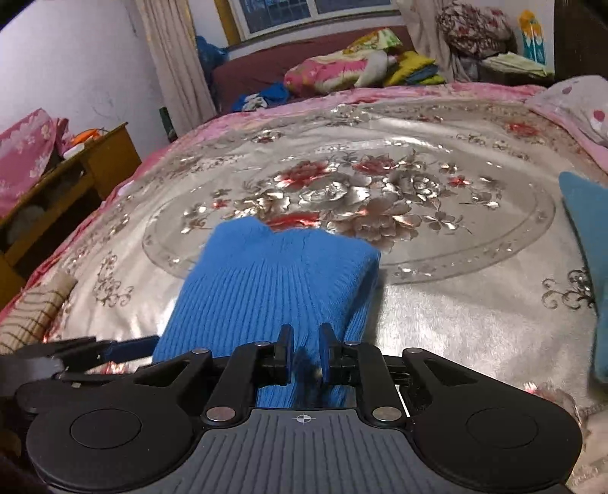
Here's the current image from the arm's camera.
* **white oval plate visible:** nope
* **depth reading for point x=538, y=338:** 17 centimetres
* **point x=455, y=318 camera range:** 21 centimetres
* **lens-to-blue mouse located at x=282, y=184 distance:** no blue mouse visible
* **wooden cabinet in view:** yep
